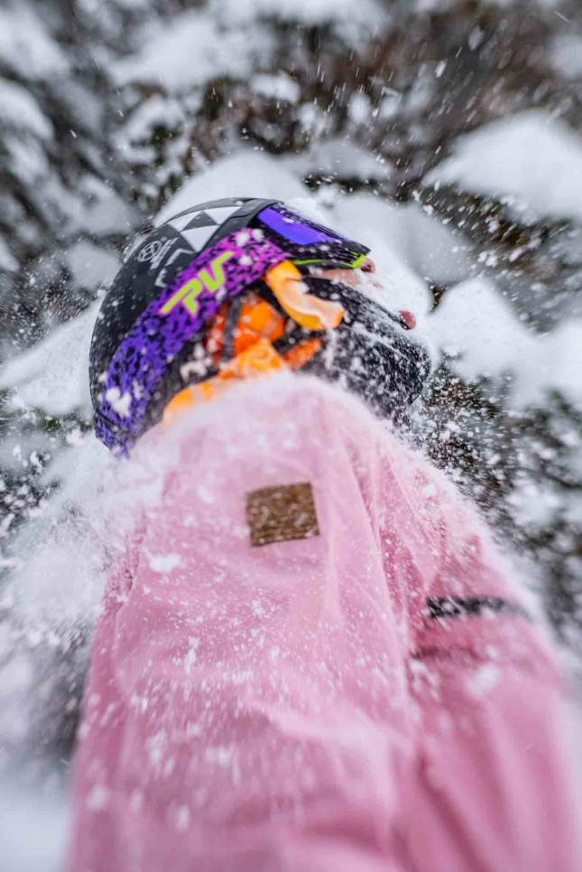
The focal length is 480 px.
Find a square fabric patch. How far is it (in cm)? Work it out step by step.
Location: (281, 513)
Edge pixels: (248, 520), (314, 507)
Span in the image = √((314 − 248)² + (520 − 507)²) = 67 px
True span ≈ 5.6 cm
Depth = focal length × true span / span in the image = 480 × 5.6 / 67 = 40.1 cm
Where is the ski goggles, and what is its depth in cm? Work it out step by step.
Location: (309, 239)
Edge pixels: (256, 215), (361, 262)
Span in the image = √((361 − 256)² + (262 − 215)²) = 115 px
True span ≈ 10.9 cm
Depth = focal length × true span / span in the image = 480 × 10.9 / 115 = 45.5 cm
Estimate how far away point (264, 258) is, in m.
0.420
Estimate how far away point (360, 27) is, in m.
0.652
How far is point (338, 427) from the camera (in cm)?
40.1
